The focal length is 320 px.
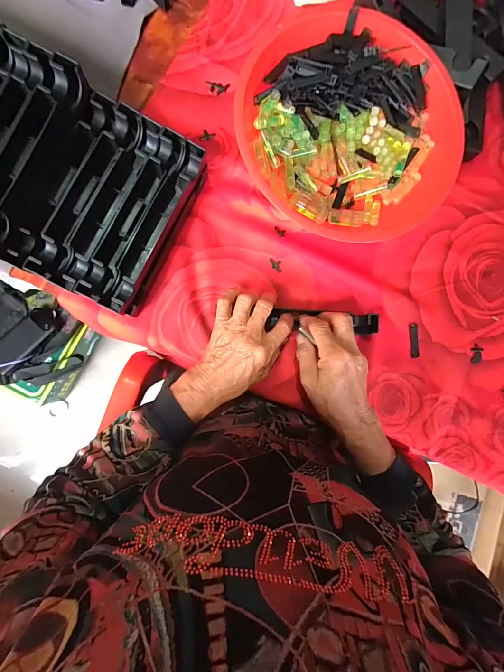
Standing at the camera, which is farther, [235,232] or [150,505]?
[235,232]

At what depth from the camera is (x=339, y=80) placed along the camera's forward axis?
357 mm

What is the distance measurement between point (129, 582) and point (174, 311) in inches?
10.52

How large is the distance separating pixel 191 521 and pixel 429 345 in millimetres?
364

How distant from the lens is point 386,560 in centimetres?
22.1

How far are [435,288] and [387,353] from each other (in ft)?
0.36

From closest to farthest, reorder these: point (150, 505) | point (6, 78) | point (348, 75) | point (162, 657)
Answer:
1. point (162, 657)
2. point (150, 505)
3. point (6, 78)
4. point (348, 75)

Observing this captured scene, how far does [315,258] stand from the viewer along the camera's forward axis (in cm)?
41.2

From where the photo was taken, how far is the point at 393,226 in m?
0.37

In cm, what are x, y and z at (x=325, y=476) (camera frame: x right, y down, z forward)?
(7.0, 13.3, 30.0)

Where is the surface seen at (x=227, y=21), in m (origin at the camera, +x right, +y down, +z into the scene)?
(-0.031, -0.393, 0.415)

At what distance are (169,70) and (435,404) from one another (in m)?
0.54

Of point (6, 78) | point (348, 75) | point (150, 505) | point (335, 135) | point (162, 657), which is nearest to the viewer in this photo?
point (162, 657)

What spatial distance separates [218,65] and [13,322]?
72.3 centimetres

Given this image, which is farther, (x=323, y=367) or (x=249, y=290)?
(x=249, y=290)

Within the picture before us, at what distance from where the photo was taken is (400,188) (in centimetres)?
40.2

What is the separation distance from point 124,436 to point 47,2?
1.701ft

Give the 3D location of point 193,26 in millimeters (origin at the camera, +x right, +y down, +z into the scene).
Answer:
(-72, -384, 412)

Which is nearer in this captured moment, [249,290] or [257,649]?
[257,649]

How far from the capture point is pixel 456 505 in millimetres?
775

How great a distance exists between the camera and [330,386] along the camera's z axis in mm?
327

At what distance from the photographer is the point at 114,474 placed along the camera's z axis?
31.5 centimetres

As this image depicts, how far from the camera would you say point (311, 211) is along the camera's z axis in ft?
1.32
